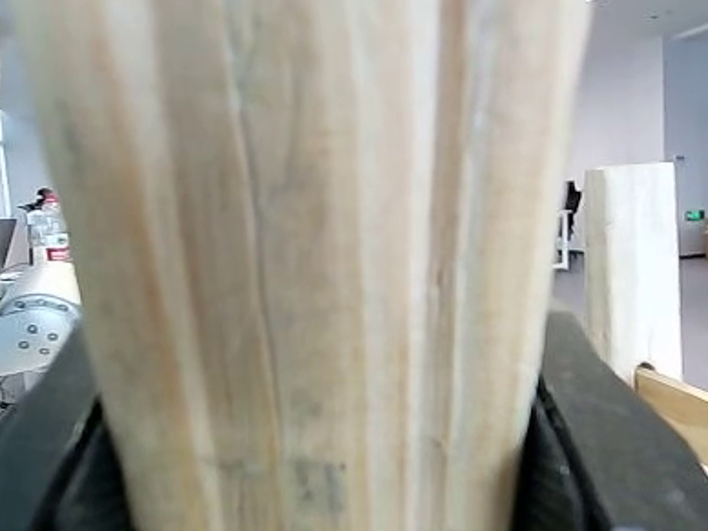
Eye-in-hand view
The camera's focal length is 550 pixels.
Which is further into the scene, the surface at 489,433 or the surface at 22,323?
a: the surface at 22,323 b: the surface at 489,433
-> a: the surface at 22,323
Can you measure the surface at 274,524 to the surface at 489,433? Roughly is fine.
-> 1 inch
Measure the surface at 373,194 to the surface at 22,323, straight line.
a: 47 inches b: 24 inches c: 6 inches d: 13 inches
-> d: 13 inches
